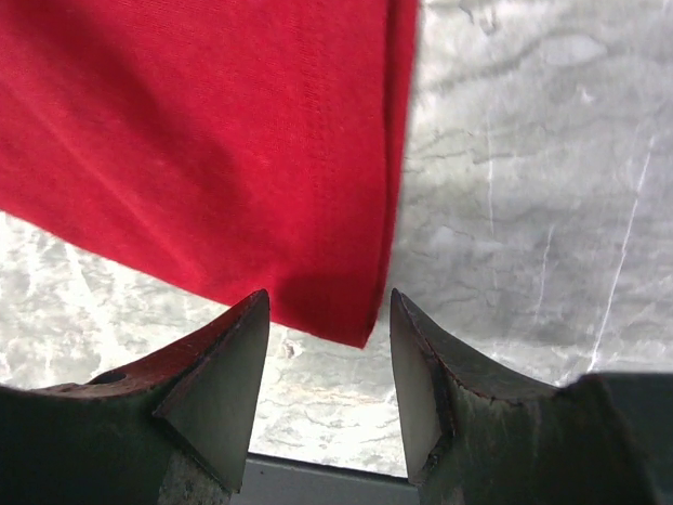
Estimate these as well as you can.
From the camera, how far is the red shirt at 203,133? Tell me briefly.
13.7 centimetres.
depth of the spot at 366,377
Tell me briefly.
17.9 centimetres, roughly.
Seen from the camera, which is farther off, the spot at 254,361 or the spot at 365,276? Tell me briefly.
I'd go with the spot at 365,276.
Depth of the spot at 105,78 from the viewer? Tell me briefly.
Roughly 13.1 centimetres.
